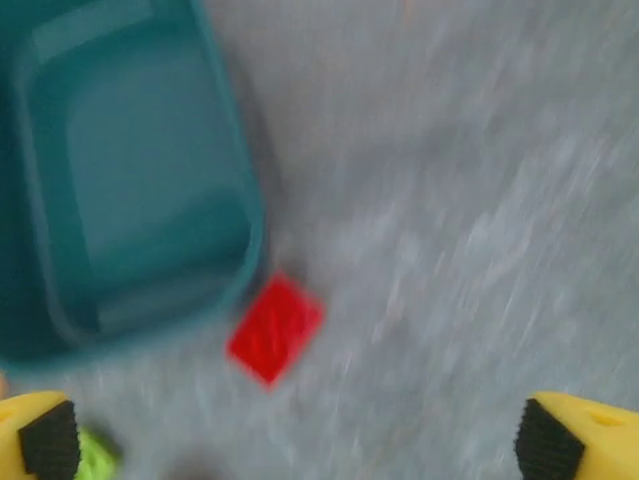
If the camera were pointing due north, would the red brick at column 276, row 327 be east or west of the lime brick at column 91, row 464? East
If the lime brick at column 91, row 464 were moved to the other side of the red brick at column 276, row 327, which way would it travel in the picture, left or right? Right
